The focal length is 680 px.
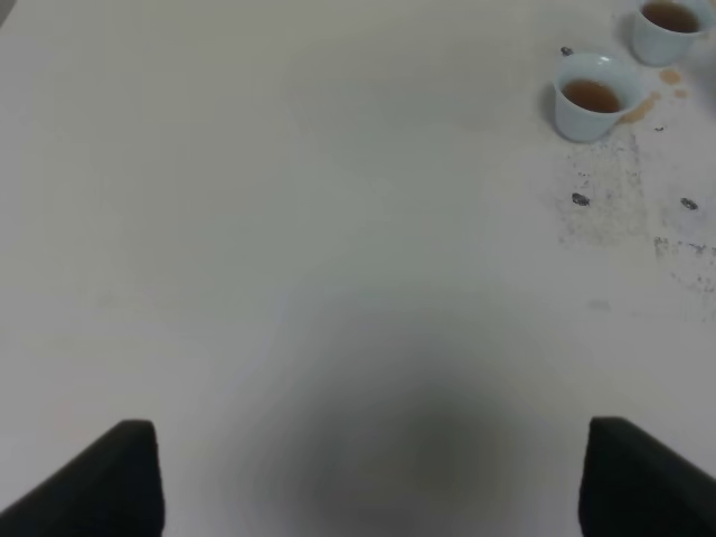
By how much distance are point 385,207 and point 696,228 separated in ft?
0.65

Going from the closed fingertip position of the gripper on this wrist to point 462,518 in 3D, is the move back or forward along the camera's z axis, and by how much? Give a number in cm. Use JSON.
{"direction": "forward", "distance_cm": 20.5}

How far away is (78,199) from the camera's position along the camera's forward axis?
1.377ft

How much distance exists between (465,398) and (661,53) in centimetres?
31.2

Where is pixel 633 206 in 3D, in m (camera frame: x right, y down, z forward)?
(0.174, -0.043, 0.440)

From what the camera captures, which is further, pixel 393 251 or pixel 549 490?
pixel 393 251

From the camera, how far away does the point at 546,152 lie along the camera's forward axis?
46.2cm

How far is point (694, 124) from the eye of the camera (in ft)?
1.59

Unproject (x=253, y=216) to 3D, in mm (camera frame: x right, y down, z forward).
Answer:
(-69, -35, 420)

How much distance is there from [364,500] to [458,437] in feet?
0.19

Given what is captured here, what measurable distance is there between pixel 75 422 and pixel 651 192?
371 mm

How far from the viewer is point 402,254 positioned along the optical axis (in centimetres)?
41.1

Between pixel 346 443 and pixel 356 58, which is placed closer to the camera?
pixel 346 443

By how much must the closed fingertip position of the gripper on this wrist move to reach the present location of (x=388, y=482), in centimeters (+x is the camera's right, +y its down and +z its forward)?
(0.9, 7.4, 21.3)

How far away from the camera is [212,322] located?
37.9cm

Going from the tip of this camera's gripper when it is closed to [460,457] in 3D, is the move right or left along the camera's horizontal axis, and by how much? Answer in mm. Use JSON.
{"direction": "right", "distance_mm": 45}

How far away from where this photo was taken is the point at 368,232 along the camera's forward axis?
0.42m

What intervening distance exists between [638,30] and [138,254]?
0.39 meters

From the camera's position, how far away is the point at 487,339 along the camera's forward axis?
15.06 inches

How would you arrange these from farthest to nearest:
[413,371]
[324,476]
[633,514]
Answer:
1. [413,371]
2. [324,476]
3. [633,514]

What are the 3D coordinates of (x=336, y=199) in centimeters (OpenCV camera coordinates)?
(-1.8, -4.7, 43.1)

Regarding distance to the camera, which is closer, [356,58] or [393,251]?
[393,251]

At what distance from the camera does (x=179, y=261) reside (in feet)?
1.31

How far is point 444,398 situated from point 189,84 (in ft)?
0.93

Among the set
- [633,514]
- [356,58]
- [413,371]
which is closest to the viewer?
[633,514]

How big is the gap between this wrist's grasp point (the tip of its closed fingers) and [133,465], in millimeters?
43

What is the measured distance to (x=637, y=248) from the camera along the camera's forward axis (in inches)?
16.60
